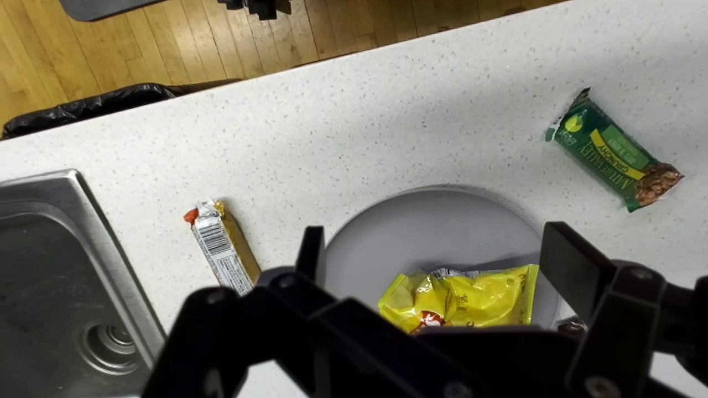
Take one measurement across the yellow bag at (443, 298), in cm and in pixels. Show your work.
Real size ≈ 14.9 cm
Edges: (378, 304), (533, 292)
Apparent size = √((533 − 378)² + (304 − 292)²) = 155 px
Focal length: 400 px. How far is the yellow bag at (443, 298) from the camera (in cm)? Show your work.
Depth = focal length × real size / apparent size = 400 × 14.9 / 155 = 38.5 cm
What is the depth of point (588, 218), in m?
0.406
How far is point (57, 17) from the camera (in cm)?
121.0
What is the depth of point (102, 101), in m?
0.764
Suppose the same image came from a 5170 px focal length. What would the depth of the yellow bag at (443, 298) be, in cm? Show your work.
Depth = focal length × real size / apparent size = 5170 × 14.9 / 155 = 497.0 cm
